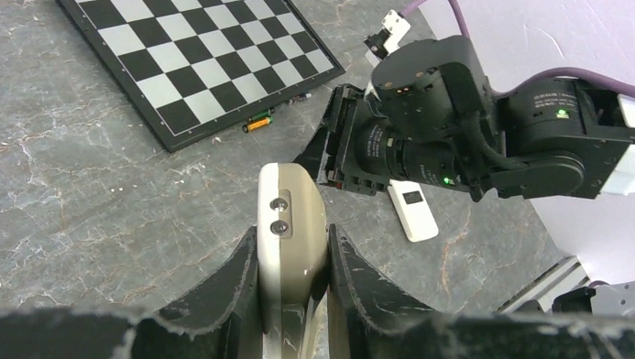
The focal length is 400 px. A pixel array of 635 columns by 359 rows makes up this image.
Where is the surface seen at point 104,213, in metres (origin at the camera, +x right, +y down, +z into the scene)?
(-0.196, 0.032, 0.354)

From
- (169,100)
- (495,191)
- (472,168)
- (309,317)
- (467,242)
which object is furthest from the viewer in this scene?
(495,191)

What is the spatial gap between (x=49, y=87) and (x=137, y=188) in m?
0.132

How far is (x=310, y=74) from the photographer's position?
21.94 inches

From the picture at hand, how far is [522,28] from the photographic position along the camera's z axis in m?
0.770

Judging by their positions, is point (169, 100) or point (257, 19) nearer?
point (169, 100)

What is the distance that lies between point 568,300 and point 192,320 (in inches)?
21.51

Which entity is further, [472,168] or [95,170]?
[95,170]

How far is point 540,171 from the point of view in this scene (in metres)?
0.269

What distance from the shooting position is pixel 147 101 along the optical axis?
15.90 inches

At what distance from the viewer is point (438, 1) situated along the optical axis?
0.881 m

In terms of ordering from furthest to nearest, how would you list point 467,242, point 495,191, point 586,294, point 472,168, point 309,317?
point 495,191 > point 467,242 > point 586,294 > point 472,168 > point 309,317

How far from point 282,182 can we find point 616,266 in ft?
2.718

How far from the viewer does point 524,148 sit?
0.900 feet

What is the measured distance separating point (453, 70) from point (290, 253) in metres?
0.198

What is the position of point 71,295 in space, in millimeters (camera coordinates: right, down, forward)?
(-202, 95, 314)

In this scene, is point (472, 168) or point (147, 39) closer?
point (472, 168)

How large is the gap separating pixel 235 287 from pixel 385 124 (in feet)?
0.940

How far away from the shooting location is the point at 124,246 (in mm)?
351

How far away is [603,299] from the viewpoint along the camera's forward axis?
446 mm

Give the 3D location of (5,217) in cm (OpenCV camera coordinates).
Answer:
(-25.7, 3.1, 31.2)

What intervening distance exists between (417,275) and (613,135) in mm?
320

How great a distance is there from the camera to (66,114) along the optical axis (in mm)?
374
